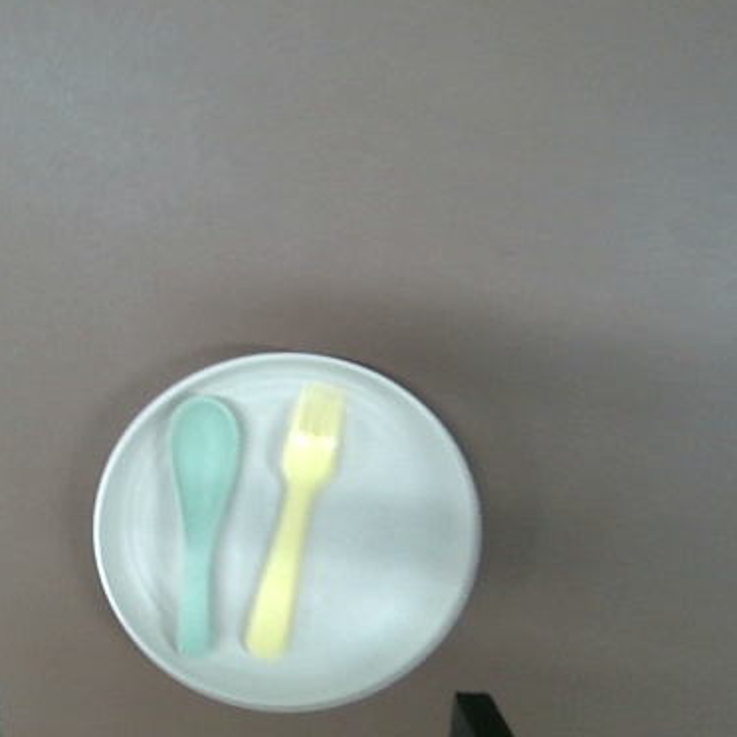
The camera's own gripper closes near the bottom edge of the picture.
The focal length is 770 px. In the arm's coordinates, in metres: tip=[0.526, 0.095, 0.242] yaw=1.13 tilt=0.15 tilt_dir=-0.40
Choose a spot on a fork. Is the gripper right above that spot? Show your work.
Fork: pixel (310, 456)
Where the gripper would land: (250, 449)
Error right in the picture: about 0.031 m
Error up in the picture: about -0.002 m
Picture right, in the arm's axes = (cos(yaw), sin(yaw)) = (cos(1.13), sin(1.13)) = (0.427, 0.904)
Picture up, in the arm's axes = (-sin(yaw), cos(yaw)) = (-0.904, 0.427)
Move = error right * picture right + error up * picture up = 0.031 * (0.427, 0.904) + (-0.002) * (-0.904, 0.427) = (0.015, 0.027) m
New position = tip + move = (0.526, 0.095) + (0.015, 0.027) = (0.541, 0.122) m
Distance to move = sqrt(0.015^2 + 0.027^2) = 0.031 m
Lined up (within 0.02 m)? 0.031 >= 0.02, so no
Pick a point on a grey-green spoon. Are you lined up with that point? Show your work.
Grey-green spoon: pixel (203, 426)
Where the gripper would land: (250, 449)
Error right in the picture: about -0.024 m
Error up in the picture: about 0.015 m
Picture right, in the arm's axes = (cos(yaw), sin(yaw)) = (cos(1.13), sin(1.13)) = (0.427, 0.904)
Picture up, in the arm's axes = (-sin(yaw), cos(yaw)) = (-0.904, 0.427)
Move = error right * picture right + error up * picture up = -0.024 * (0.427, 0.904) + 0.015 * (-0.904, 0.427) = (-0.024, -0.015) m
New position = tip + move = (0.526, 0.095) + (-0.024, -0.015) = (0.502, 0.080) m
Distance to move = sqrt((-0.024)^2 + (-0.015)^2) = 0.028 m
Lined up (within 0.02 m)? 0.028 >= 0.02, so no
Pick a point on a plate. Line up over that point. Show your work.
Plate: pixel (393, 535)
Where the gripper would land: (250, 449)
Error right in the picture: about 0.077 m
Error up in the picture: about -0.050 m
Picture right, in the arm's axes = (cos(yaw), sin(yaw)) = (cos(1.13), sin(1.13)) = (0.427, 0.904)
Picture up, in the arm's axes = (-sin(yaw), cos(yaw)) = (-0.904, 0.427)
Move = error right * picture right + error up * picture up = 0.077 * (0.427, 0.904) + (-0.050) * (-0.904, 0.427) = (0.078, 0.048) m
New position = tip + move = (0.526, 0.095) + (0.078, 0.048) = (0.604, 0.143) m
Distance to move = sqrt(0.078^2 + 0.048^2) = 0.092 m
Lined up before the move (within 0.02 m)? 0.092 >= 0.02, so no
